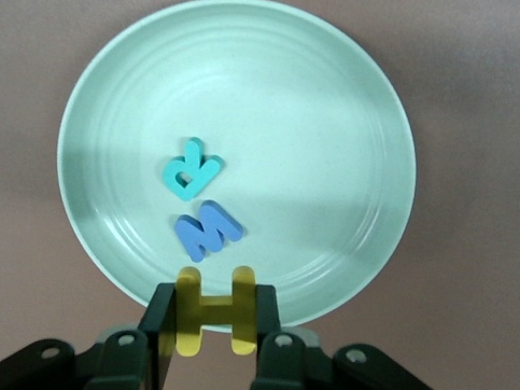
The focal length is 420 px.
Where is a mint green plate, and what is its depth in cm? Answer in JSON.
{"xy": [282, 96], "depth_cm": 23.4}
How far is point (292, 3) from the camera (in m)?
0.224
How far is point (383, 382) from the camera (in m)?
0.098
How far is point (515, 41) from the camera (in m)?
0.223
